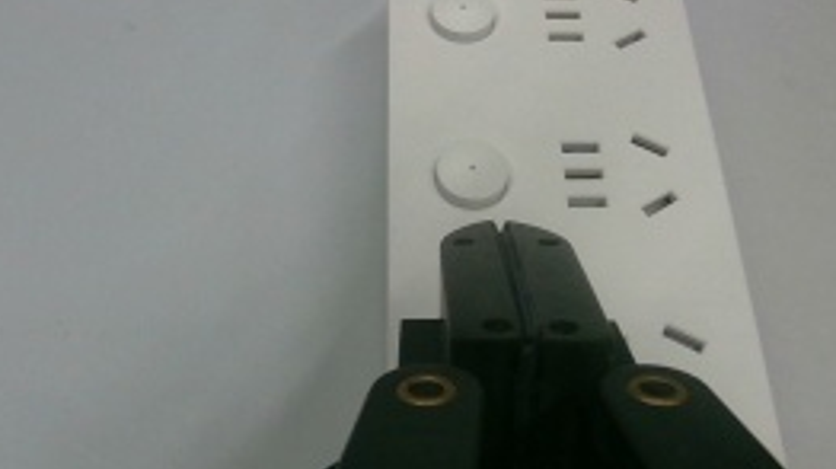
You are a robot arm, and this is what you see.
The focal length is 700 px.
Q: Would cropping away the right half of this picture keep the strip in view? Return JSON.
A: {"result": "no"}
Q: If y increases upward from the bottom of the image, is the y of the strip minus the y of the round button at (x=473, y=177) negative or positive? Return JSON.
A: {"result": "positive"}
Q: If the screen darkens row by row starting at the bottom, which of the strip or the round button at (x=473, y=177) goes dark first? Return JSON.
A: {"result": "the round button"}
Q: If a crop mistakenly cut the strip out of the photo, which half was kept, right or left? Return JSON.
A: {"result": "left"}
